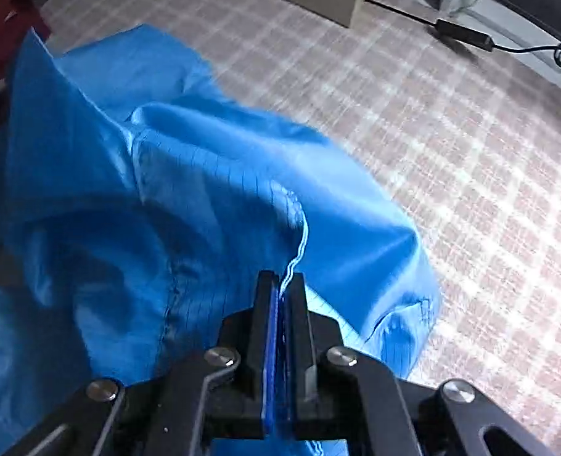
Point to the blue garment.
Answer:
(169,204)

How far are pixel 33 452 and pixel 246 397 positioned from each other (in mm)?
45

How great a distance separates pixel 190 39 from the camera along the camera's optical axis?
36.3 centimetres

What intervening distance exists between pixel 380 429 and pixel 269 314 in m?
0.047

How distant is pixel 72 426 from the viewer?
56 millimetres

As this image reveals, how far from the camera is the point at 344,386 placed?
0.075m

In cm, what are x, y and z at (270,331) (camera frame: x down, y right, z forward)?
(2.6, -0.2, 9.3)

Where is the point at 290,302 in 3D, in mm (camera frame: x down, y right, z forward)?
(22, 3, 109)

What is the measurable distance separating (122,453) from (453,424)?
0.205 feet

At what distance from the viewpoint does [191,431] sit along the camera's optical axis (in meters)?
0.058

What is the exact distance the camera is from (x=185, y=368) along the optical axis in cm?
7.5

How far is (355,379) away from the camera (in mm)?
73

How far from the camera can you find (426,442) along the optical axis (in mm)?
64

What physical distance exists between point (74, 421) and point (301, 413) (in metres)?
0.045

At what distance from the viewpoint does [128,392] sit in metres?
0.072
